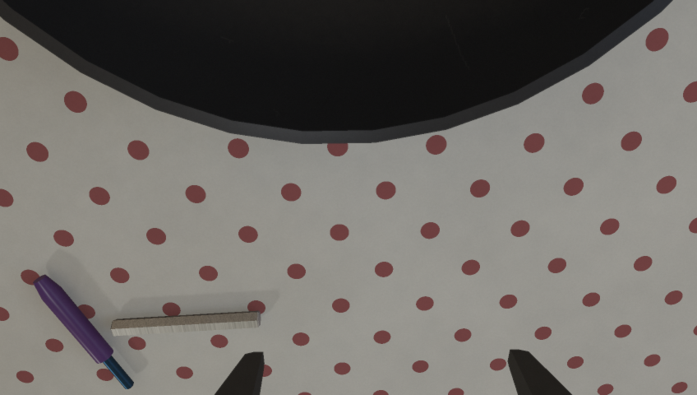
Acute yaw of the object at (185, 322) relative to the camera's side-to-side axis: 3 degrees
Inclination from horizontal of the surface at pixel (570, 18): 65 degrees
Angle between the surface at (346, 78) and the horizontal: 57 degrees
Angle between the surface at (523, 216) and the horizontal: 0 degrees
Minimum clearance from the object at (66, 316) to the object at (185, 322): 0.6 centimeters
